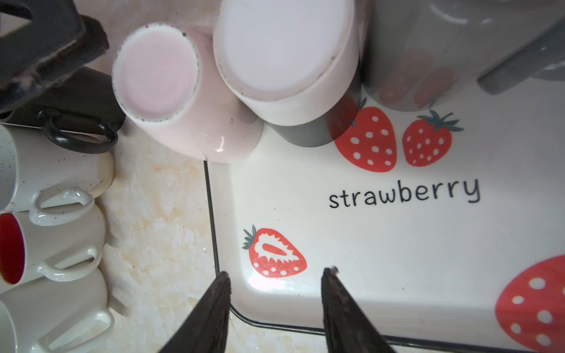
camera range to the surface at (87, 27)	12.2cm
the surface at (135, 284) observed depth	27.3cm
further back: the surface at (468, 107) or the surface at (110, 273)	the surface at (110, 273)
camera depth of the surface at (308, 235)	18.8cm
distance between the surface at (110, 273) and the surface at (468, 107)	45.1cm
